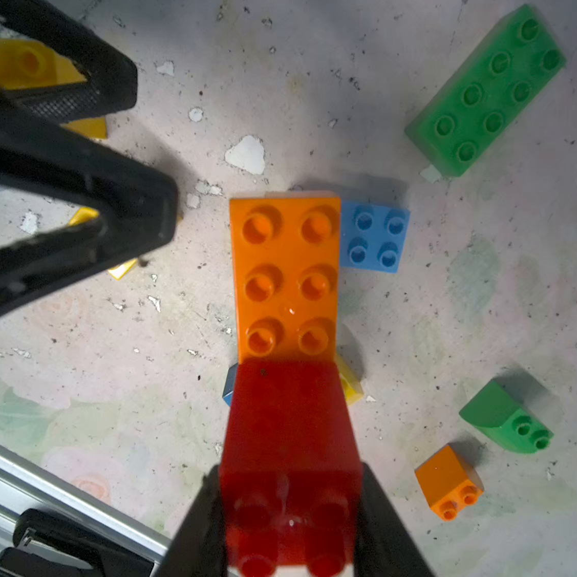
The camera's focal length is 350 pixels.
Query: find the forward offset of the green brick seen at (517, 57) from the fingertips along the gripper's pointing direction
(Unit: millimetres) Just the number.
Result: 115
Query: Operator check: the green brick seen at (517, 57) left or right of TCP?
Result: right
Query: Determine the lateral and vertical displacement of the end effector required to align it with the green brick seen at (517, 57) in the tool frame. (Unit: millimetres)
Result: 102 right and 102 up
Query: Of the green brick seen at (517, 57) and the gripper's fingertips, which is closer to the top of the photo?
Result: the green brick seen at (517, 57)
